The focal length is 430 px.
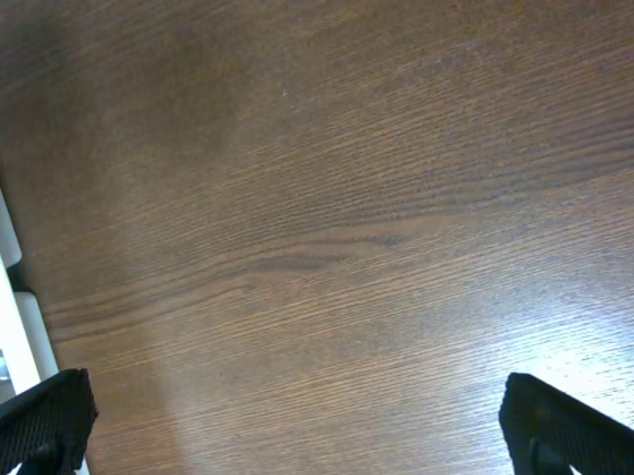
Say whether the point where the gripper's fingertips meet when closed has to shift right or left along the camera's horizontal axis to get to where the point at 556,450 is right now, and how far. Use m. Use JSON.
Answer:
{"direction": "right", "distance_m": 0.048}

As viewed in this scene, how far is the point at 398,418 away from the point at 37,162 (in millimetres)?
293

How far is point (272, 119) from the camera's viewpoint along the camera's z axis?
26.2 centimetres

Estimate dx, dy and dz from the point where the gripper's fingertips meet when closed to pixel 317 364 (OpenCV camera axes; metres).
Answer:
(0.006, 0.047, 0.182)

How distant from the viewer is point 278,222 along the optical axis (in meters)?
0.269

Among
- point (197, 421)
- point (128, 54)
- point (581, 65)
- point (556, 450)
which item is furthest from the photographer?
point (197, 421)

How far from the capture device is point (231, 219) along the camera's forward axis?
27.1cm

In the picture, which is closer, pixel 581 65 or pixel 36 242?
pixel 581 65

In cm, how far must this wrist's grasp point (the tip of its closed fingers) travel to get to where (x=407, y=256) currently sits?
18.1

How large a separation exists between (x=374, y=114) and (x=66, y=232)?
219 millimetres

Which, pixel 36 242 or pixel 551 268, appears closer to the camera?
pixel 551 268

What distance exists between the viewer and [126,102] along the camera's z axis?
0.270 meters

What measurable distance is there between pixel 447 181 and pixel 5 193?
0.964 feet

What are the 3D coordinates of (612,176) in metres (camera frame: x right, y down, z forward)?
(0.166, -0.035, 0.248)

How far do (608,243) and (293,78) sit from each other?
0.206 metres

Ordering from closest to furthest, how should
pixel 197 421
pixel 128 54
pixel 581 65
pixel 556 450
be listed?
1. pixel 556 450
2. pixel 581 65
3. pixel 128 54
4. pixel 197 421

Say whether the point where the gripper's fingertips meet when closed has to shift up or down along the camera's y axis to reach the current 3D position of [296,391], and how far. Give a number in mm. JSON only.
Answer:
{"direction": "down", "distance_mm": 66}

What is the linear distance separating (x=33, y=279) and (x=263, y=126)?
0.195 m

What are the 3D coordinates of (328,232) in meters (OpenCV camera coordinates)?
(0.007, -0.003, 0.267)

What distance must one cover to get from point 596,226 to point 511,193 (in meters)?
0.050

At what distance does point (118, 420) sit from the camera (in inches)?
11.59

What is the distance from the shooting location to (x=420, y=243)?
26.2 cm

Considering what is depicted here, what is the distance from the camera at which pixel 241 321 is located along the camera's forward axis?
27.8 centimetres

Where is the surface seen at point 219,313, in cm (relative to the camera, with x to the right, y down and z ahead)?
(-6.4, 5.0, 27.9)

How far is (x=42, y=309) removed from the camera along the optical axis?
0.291 meters

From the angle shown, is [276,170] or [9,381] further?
[9,381]

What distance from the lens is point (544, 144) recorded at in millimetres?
250
